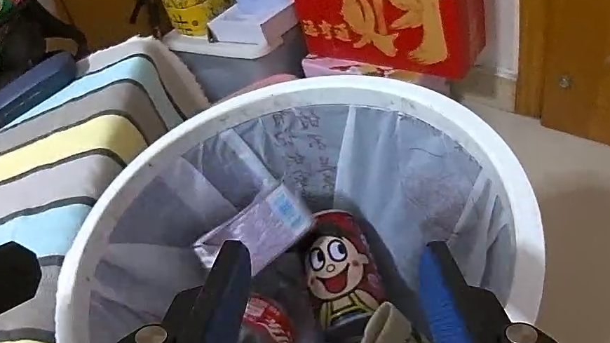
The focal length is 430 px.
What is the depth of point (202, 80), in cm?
111.8
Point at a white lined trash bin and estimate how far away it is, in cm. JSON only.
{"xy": [388, 151], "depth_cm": 26.6}
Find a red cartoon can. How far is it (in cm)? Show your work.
Pixel: (346, 287)
Edges: (307, 285), (376, 267)
Span in the image = sqrt((376 - 307)**2 + (285 - 267)**2) = 71 px
True span ~ 4.6 cm
Depth = focal length * true span / span in the image = 430 * 4.6 / 71 = 27.9 cm
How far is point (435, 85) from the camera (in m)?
0.878
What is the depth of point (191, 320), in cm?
8.1
